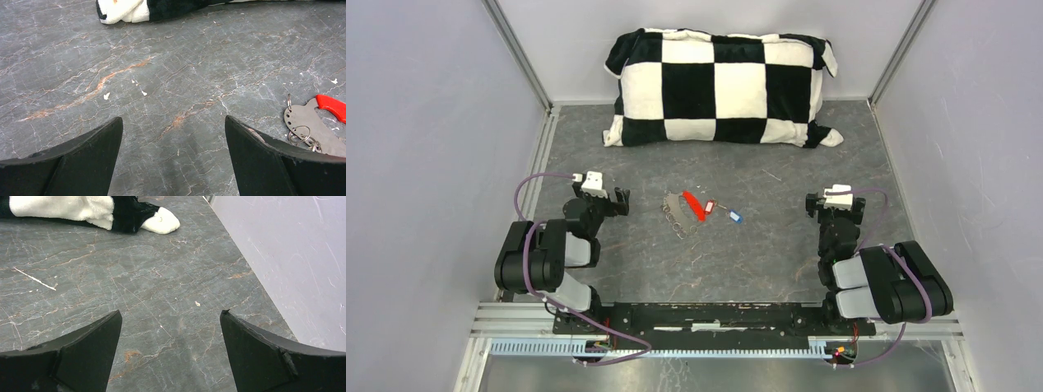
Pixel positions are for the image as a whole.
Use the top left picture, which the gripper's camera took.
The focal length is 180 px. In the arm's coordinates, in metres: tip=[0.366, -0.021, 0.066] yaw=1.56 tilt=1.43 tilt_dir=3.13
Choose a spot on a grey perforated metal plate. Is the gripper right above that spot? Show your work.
Grey perforated metal plate: at (310, 124)
Where the gripper would land: (173, 141)
Gap right in the image ≈ 0.168 m
Gap up in the image ≈ 0.021 m
Image right, in the arm's axes = (cos(yaw), sin(yaw)) = (cos(1.56), sin(1.56)) = (0.011, 1.000)
Image up, in the arm's axes = (-sin(yaw), cos(yaw)) = (-1.000, 0.011)
Move = gap right × image right + gap up × image up = 0.168 × (0.011, 1.000) + 0.021 × (-1.000, 0.011) = (-0.019, 0.168) m
Target = tip + move = (0.366, -0.021) + (-0.019, 0.168) = (0.347, 0.147) m
Length of the move = √((-0.019)² + 0.168²) = 0.169 m
Lined up (within 0.02 m)? 0.169 ≥ 0.02, so no
